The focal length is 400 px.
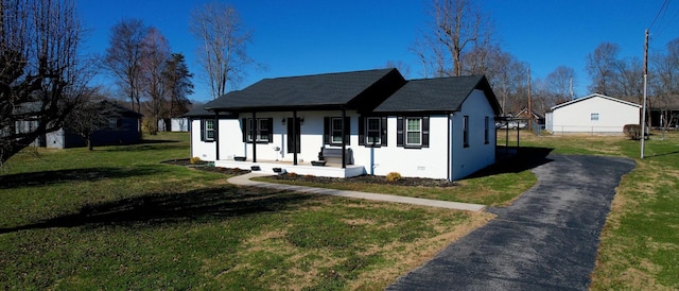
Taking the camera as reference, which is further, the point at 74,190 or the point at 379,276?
the point at 74,190

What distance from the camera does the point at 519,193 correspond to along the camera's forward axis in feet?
41.8

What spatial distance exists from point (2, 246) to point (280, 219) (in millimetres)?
5335

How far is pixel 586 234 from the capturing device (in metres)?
8.15

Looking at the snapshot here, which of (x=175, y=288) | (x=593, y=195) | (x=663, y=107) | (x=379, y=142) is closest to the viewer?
(x=175, y=288)

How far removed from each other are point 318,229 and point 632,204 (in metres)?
8.99

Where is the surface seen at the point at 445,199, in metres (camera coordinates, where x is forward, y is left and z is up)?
(11.94, -3.18, -1.62)

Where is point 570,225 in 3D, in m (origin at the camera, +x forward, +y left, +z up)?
(8.82, -5.14, -1.78)

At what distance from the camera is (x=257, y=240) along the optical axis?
7742mm

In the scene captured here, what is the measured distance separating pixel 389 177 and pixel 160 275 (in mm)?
10840

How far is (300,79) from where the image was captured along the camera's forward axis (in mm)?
22156

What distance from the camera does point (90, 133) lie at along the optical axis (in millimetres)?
30562

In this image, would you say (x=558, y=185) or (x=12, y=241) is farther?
(x=558, y=185)

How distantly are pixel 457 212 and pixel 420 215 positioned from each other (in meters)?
1.02

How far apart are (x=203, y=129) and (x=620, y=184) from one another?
20.7m

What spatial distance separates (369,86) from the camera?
56.1 ft

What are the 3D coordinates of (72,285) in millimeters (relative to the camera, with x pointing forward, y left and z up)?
(5723, 3856, -2016)

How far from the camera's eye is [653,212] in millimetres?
10000

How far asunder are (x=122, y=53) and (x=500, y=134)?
42.0m

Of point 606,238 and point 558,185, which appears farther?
point 558,185

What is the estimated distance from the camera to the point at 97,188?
14.1m

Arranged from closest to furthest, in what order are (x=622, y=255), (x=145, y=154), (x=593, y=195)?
(x=622, y=255) → (x=593, y=195) → (x=145, y=154)

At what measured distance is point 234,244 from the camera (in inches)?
294
